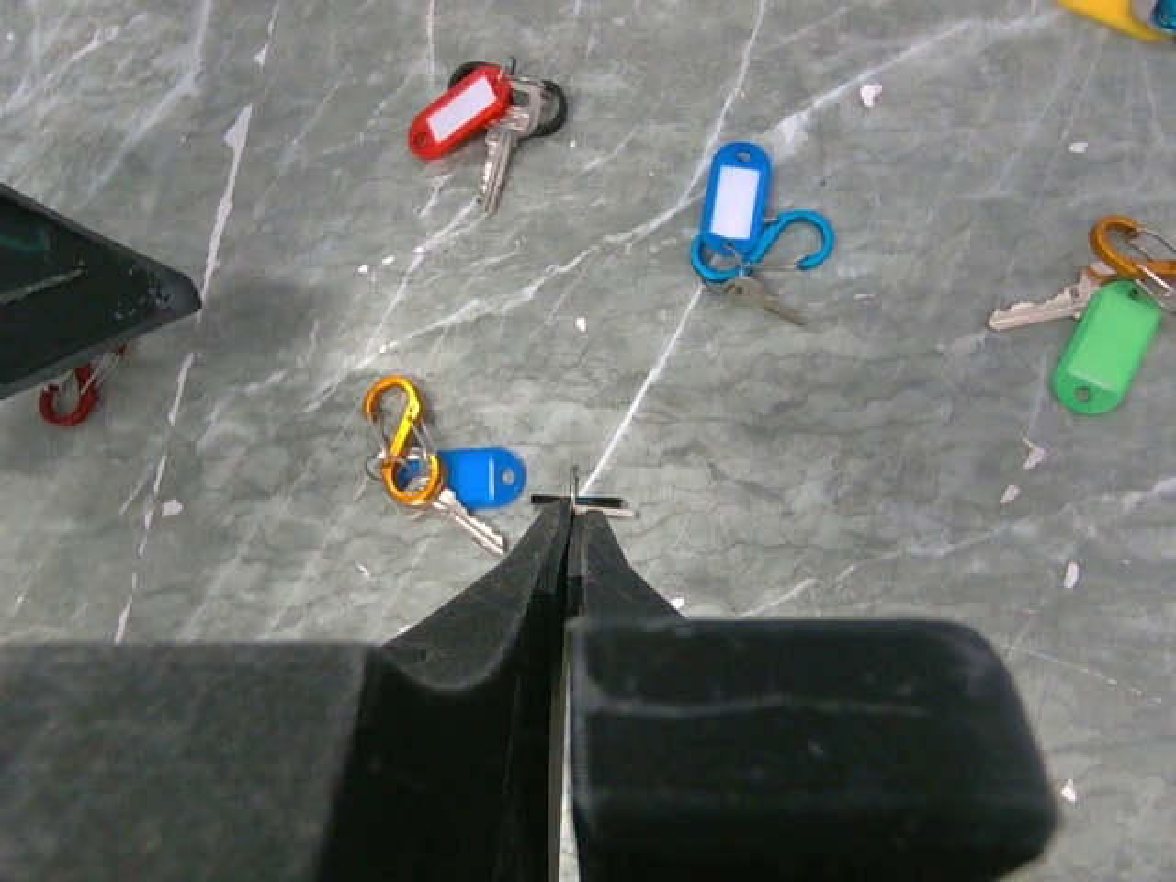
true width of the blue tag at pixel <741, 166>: 2.2 centimetres
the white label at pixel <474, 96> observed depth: 28.4 centimetres
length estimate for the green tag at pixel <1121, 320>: 4.9 centimetres
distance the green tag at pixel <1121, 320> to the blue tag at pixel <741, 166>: 14.1 centimetres
